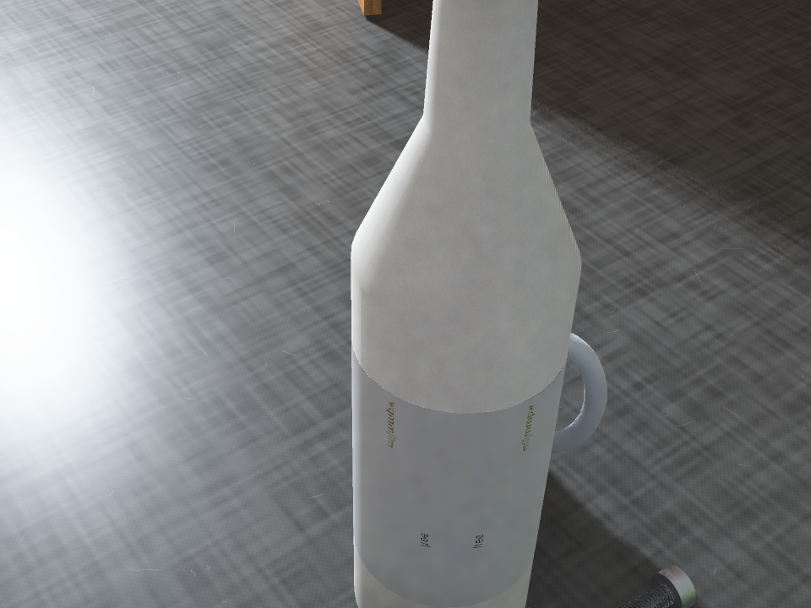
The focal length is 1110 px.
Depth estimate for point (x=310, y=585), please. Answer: About 487 millimetres.
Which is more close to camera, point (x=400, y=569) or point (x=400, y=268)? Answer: Point (x=400, y=268).
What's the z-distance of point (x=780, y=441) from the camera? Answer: About 558 millimetres.
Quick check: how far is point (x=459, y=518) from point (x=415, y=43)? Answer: About 541 millimetres.
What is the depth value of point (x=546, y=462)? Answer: About 409 millimetres.
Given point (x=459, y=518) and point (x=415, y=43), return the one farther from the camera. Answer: Point (x=415, y=43).
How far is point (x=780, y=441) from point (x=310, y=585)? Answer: About 246 millimetres.
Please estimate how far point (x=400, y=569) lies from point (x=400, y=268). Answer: About 142 millimetres.
